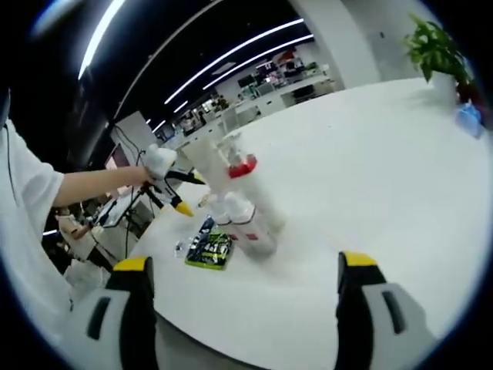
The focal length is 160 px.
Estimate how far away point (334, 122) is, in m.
0.468
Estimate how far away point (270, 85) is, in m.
3.361
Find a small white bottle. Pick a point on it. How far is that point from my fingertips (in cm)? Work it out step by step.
Where the fingertips would meet: pixel (258, 250), depth ≈ 12.8 cm
Small white bottle: pixel (247, 219), depth ≈ 19.3 cm
Forward = object depth - fingertip depth = 19.3 - 12.8 = 6.5 cm
Right of the fingertips ≈ -0.8 cm
Down from the fingertips ≈ -1.3 cm
Total distance = √(forward² + right² + down²) = √(6.5² + (-0.8)² + (-1.3)²) = 6.7 cm
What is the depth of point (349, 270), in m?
0.069
